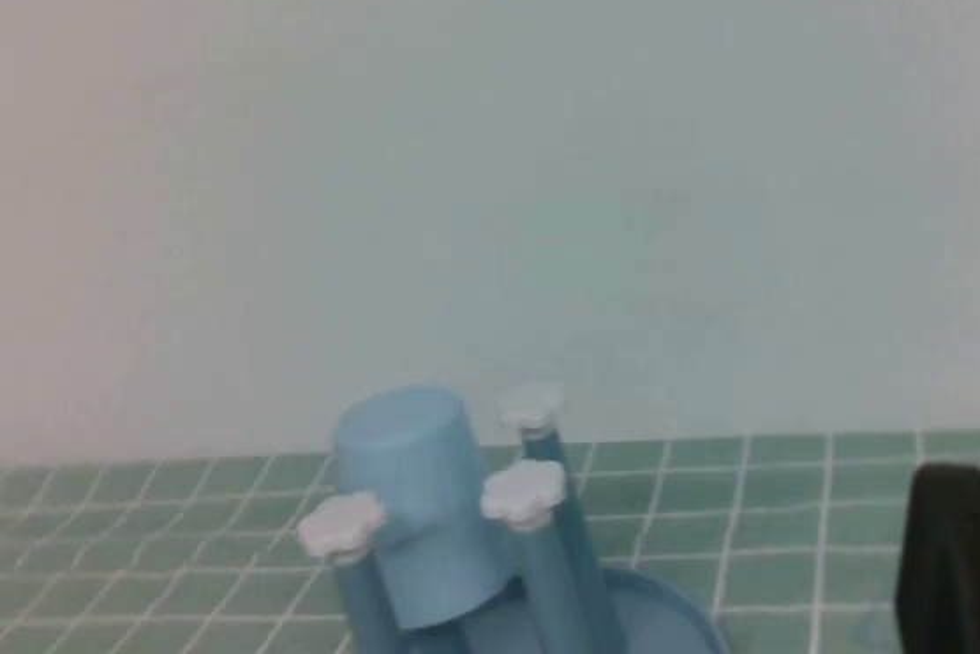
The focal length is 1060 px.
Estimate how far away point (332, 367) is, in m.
0.634
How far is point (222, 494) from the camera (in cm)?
66.0
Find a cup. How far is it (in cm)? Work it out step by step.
Position in the image: (420, 505)
Edges: (381, 395), (464, 614)
Size in the image = sqrt((464 - 381)^2 + (614 - 395)^2) = 234 px
Actual size: about 8.4 cm
Distance from the camera = focal length * actual size / size in the image = 1060 * 8.4 / 234 = 38.1 cm
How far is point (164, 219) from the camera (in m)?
0.614
